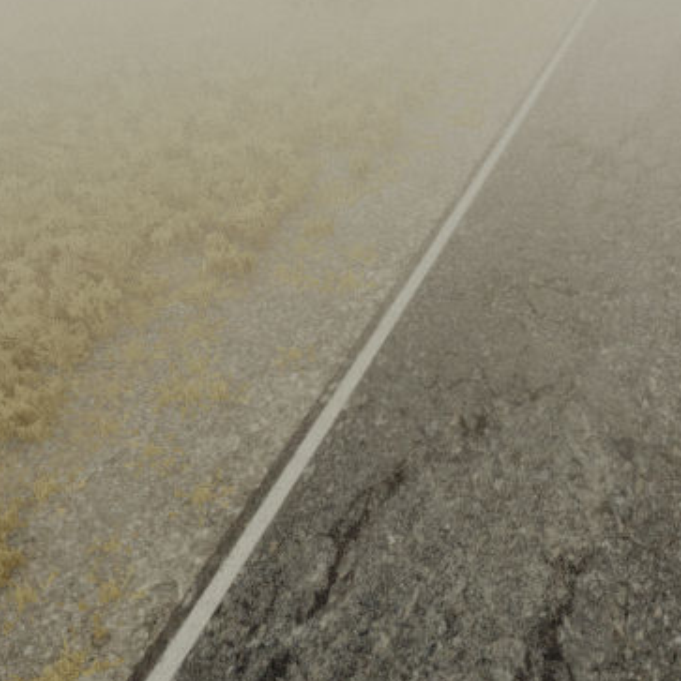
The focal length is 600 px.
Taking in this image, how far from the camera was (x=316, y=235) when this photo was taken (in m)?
9.05

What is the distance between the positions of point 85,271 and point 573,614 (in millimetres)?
7606

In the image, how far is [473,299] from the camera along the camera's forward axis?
24.8 feet

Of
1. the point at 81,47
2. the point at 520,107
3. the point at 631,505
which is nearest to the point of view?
the point at 631,505

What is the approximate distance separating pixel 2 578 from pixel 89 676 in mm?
1214

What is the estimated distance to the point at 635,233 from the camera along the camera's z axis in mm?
8515

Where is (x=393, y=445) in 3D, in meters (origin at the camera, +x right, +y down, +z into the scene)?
(0.49, 1.02, 5.85)

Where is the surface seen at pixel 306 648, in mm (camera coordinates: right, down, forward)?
(-261, 2288, 4423)

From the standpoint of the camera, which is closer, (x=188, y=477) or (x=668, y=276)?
(x=188, y=477)

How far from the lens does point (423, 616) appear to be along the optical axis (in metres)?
4.59

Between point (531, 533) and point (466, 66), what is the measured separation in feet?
40.8

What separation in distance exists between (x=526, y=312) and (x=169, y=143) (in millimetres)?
7382

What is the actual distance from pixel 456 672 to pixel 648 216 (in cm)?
708

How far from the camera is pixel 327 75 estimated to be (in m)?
13.8

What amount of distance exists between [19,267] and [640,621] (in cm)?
797

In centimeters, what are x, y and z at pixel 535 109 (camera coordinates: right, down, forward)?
(379, -452, 1210)

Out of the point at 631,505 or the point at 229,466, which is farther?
the point at 229,466

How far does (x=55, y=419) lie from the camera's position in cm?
636

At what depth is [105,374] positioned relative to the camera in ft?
22.6

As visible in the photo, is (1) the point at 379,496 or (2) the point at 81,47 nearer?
(1) the point at 379,496

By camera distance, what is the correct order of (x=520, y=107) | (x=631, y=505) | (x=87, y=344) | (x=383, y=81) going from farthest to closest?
(x=383, y=81)
(x=520, y=107)
(x=87, y=344)
(x=631, y=505)

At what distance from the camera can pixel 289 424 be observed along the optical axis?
6.26 metres

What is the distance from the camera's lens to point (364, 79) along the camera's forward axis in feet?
47.4
